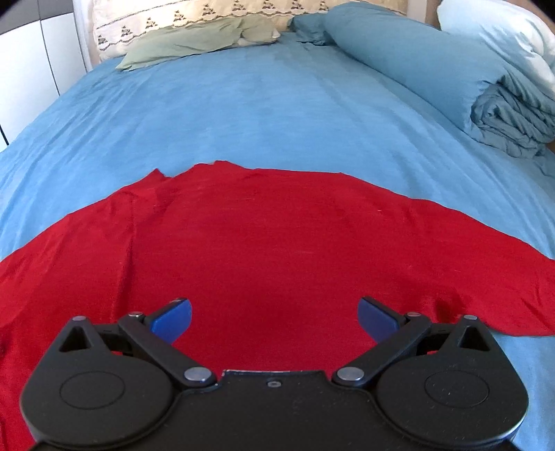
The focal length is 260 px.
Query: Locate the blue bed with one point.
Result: [260, 103]
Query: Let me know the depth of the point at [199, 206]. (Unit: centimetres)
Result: 24.8 centimeters from the camera.
